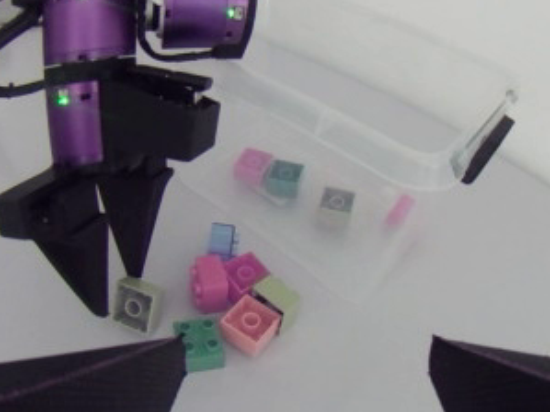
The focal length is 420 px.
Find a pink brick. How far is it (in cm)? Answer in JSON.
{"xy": [249, 326], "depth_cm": 28.6}
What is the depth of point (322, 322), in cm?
32.6
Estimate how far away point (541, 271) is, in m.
0.432
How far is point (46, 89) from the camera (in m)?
0.187
